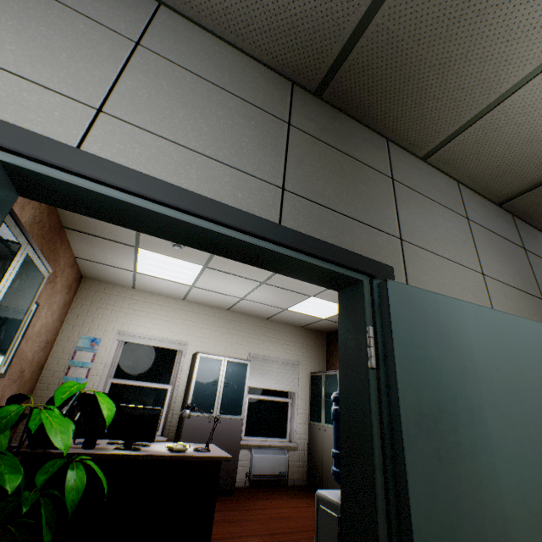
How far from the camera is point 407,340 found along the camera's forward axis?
1206 mm

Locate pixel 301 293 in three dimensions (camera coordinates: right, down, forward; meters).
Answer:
(0.55, 0.41, 4.93)

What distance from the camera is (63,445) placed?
192 cm

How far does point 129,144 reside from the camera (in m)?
1.06

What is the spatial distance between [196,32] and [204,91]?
0.44 meters

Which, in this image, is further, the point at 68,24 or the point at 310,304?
the point at 310,304

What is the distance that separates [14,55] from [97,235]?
313 centimetres

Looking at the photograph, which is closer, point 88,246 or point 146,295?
point 88,246

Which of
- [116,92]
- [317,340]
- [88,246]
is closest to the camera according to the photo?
[116,92]

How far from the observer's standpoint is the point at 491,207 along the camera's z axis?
2457mm

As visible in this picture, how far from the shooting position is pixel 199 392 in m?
4.91

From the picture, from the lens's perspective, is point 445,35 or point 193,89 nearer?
point 193,89

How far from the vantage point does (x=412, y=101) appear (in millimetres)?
1746

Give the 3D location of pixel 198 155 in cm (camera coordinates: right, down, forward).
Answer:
(-32, -51, 119)

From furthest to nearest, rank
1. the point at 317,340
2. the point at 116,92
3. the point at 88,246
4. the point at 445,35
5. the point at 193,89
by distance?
1. the point at 317,340
2. the point at 88,246
3. the point at 445,35
4. the point at 193,89
5. the point at 116,92

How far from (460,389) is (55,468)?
2.74m

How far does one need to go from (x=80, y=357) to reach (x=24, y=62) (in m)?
5.03

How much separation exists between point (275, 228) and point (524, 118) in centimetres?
192

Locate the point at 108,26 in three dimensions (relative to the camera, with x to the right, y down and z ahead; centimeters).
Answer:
(-73, -110, 123)

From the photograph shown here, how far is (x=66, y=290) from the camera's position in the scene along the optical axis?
446 centimetres

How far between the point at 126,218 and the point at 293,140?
0.99m

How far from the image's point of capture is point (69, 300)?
189 inches

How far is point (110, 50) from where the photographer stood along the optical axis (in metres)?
1.18
